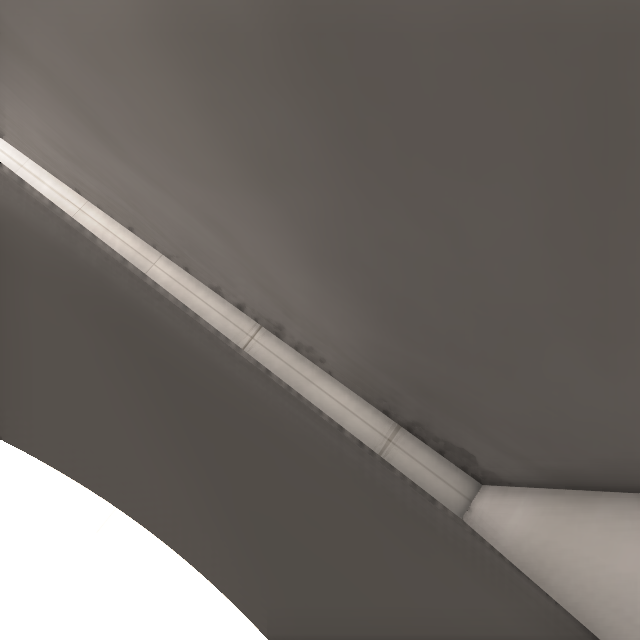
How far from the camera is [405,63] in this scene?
0.372ft

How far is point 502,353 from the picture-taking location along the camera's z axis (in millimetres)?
240

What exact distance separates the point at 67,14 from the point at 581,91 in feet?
0.941

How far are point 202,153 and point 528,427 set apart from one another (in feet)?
1.115

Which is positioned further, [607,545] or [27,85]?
[27,85]

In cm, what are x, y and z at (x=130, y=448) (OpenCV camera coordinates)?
(-1.1, 0.7, 2.2)

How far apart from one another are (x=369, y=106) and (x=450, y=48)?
0.131 feet

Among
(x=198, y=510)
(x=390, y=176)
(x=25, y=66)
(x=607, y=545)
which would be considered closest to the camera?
(x=198, y=510)

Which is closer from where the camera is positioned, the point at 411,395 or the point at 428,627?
the point at 428,627

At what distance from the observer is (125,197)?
79.3cm

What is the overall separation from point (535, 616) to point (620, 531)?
26.5 cm

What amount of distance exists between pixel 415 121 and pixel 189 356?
104mm

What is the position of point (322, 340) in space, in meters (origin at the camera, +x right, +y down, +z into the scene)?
(0.004, 0.036, 0.690)

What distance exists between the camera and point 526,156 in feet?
0.372

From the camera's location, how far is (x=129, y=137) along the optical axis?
381 millimetres

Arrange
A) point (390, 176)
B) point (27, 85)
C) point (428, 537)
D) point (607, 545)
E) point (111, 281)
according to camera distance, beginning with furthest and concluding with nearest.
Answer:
point (27, 85), point (607, 545), point (390, 176), point (111, 281), point (428, 537)

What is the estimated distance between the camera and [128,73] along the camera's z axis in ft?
0.823

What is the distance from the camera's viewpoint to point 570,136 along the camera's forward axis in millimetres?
100

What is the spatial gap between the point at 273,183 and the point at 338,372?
0.762 meters

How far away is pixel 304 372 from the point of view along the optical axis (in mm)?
1234

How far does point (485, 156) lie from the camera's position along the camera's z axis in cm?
12.3

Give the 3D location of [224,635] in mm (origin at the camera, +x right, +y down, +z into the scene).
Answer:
(-246, 813, 1017)

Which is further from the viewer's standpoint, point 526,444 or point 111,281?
point 526,444
